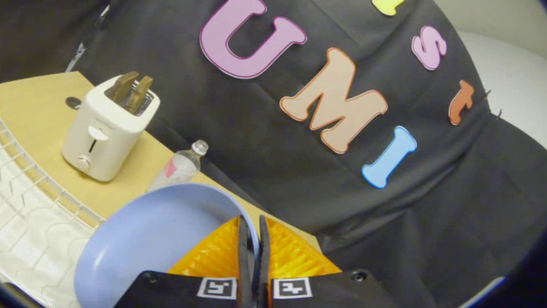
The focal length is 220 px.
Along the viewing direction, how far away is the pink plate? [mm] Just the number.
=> can't see any pink plate
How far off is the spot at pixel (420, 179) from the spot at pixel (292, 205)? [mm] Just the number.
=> 628
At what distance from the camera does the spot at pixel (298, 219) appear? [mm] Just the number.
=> 897
